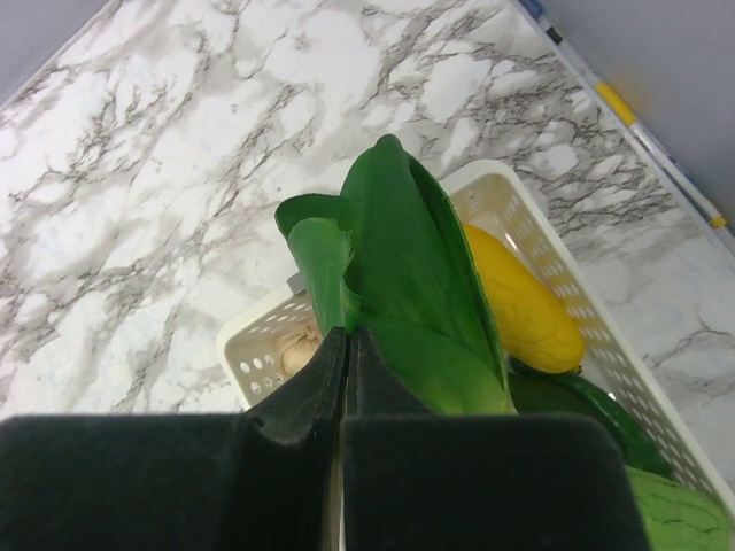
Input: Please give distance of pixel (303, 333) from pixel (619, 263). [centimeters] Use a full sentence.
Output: The distance from pixel (303, 333) to pixel (619, 263) is 22.3 cm.
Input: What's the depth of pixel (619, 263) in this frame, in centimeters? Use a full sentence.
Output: The camera depth at pixel (619, 263) is 30.7 cm.
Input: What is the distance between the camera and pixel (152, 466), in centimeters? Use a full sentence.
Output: The estimated depth of pixel (152, 466) from the camera is 3.2 cm.
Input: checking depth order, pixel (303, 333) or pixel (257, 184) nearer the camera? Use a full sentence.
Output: Of the two, pixel (303, 333) and pixel (257, 184), the one nearest the camera is pixel (303, 333).
